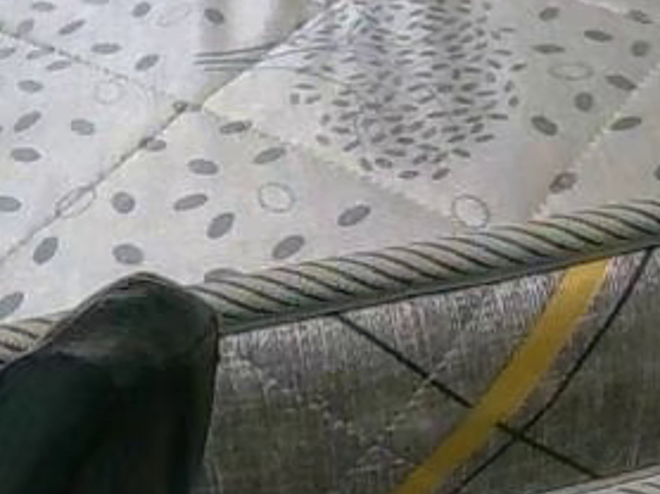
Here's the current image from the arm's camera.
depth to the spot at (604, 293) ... 22.4 centimetres
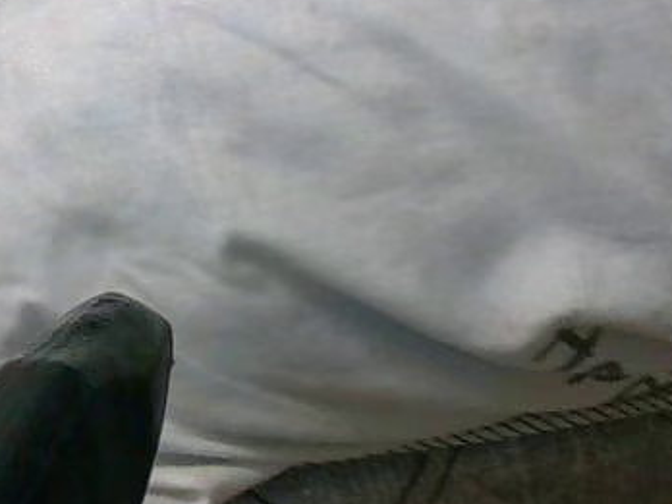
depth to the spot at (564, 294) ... 17.9 centimetres
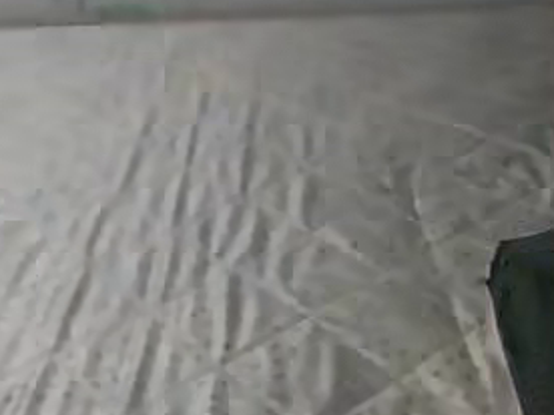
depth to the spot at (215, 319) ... 69.9 centimetres
